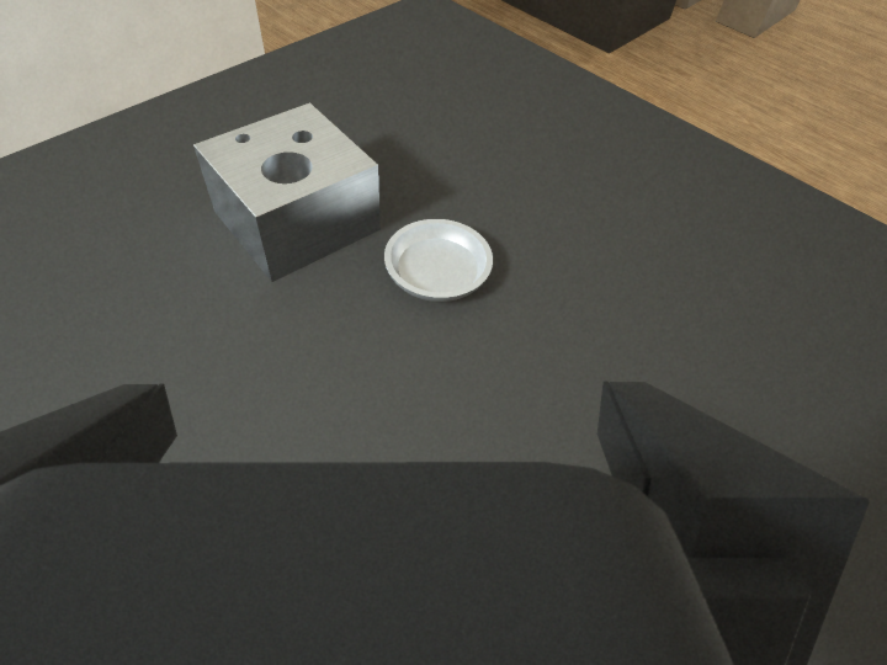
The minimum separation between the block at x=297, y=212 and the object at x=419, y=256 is 1.6 cm.
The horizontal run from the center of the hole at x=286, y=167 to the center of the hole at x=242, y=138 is 3.6 cm.
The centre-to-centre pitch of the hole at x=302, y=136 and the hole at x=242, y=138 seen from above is 3.2 cm.
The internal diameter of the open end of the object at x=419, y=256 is 5.4 cm.
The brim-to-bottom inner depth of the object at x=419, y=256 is 0.8 cm.
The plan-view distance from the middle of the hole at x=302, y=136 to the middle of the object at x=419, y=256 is 9.4 cm.
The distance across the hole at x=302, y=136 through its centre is 1.1 cm.
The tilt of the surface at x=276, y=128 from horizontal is 0 deg.
